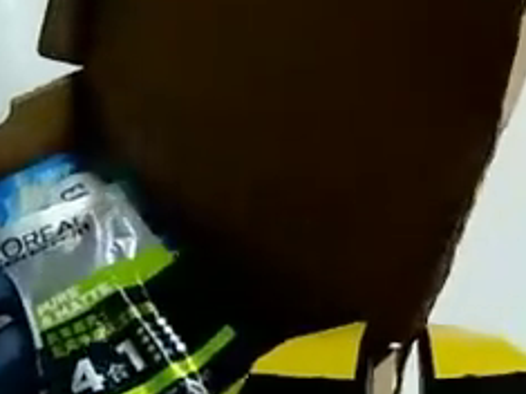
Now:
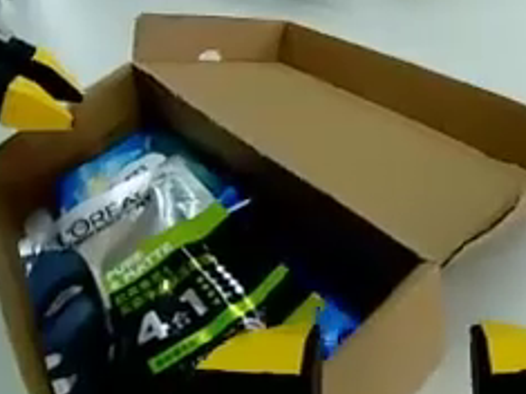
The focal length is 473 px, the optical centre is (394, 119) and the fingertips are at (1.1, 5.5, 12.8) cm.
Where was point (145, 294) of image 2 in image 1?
[79, 338]
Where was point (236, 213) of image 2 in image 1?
[179, 260]
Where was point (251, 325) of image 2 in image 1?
[194, 389]
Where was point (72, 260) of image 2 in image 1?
[2, 284]
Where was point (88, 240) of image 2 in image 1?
[19, 263]
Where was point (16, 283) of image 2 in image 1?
out of view
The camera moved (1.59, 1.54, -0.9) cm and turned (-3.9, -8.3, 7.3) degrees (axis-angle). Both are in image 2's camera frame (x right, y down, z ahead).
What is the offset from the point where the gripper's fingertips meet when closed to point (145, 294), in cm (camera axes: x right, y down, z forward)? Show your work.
In image 1: (79, 338)
Lens distortion: too large to triangulate
Depth by eye ≈ 17.7 cm
Right of the camera ≈ -10.9 cm
Down from the camera ≈ 7.7 cm
Offset = (right, down, depth) - fingertips = (-10.9, 7.7, 17.7) - (1.1, 5.5, 12.8) = (-12.0, 2.2, 4.9) cm
Is that point where the fingertips would close? no
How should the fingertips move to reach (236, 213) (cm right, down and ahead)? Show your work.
In image 1: (179, 260)
Lens distortion: too large to triangulate
Depth by eye ≈ 23.2 cm
Right of the camera ≈ -8.2 cm
Down from the camera ≈ 4.9 cm
Offset = (right, down, depth) - fingertips = (-8.2, 4.9, 23.2) - (1.1, 5.5, 12.8) = (-9.3, -0.6, 10.4) cm
Is that point where the fingertips would close? no
